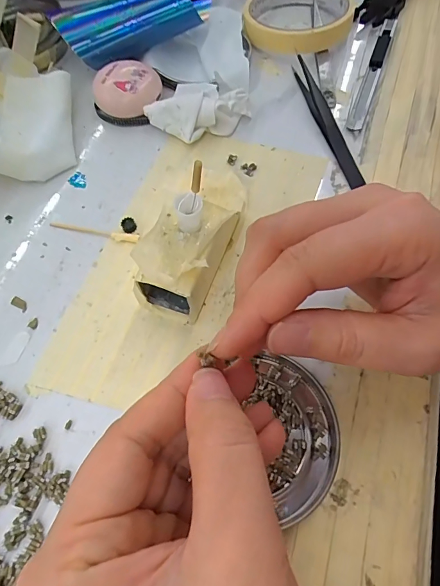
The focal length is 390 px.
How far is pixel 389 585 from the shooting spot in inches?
6.24

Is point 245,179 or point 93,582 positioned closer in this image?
point 93,582

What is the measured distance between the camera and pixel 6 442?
0.187 meters

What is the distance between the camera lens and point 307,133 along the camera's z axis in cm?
27.9

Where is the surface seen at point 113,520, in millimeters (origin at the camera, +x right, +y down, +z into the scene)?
(-29, 62, 106)

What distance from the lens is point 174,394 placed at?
13.0 centimetres

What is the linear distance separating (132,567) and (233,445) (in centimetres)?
3.9

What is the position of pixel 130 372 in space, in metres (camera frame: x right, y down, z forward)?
(-0.046, 0.041, 0.203)

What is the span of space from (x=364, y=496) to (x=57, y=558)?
132mm

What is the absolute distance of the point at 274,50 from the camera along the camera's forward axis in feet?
1.021

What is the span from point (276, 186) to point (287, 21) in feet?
0.645

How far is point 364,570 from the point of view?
0.161 meters

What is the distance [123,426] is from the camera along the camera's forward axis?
12.1 centimetres

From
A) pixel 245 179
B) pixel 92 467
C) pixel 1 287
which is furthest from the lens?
pixel 245 179

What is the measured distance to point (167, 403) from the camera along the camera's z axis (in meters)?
0.128

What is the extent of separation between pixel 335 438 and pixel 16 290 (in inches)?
7.52

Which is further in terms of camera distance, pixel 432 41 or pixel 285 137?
pixel 432 41

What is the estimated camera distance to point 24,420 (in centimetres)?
19.3

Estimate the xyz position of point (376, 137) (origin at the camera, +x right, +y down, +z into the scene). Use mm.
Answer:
(109, -108, 272)

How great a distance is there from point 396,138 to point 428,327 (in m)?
0.182

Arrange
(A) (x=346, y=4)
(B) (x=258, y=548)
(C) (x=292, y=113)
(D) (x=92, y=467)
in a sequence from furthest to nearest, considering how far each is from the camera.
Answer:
(A) (x=346, y=4) → (C) (x=292, y=113) → (D) (x=92, y=467) → (B) (x=258, y=548)

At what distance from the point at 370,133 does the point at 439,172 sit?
0.054m

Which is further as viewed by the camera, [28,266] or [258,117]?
[258,117]
